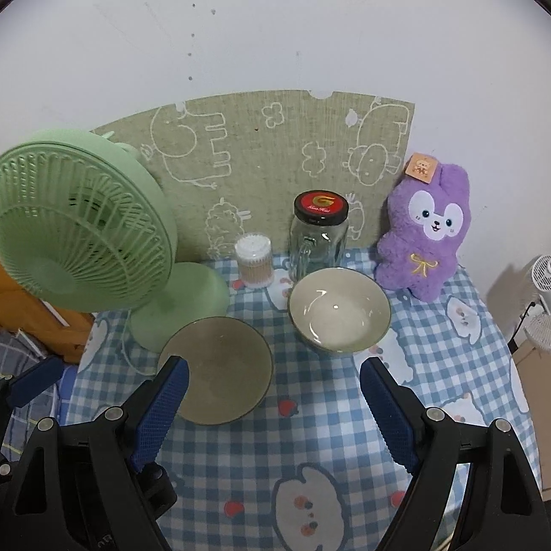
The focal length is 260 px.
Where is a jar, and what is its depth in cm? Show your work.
Position in the image: (318, 236)
Edge pixels: (289, 234), (345, 239)
Apparent span = sqrt((345 - 289)**2 + (239 - 234)**2) = 56 px
True span ~ 7.5 cm
Distance = focal length * true span / apparent span = 260 * 7.5 / 56 = 34.8 cm
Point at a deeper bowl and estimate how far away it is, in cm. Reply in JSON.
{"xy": [339, 313], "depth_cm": 33.9}
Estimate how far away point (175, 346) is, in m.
0.28
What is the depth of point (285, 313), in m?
0.38
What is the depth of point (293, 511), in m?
0.21
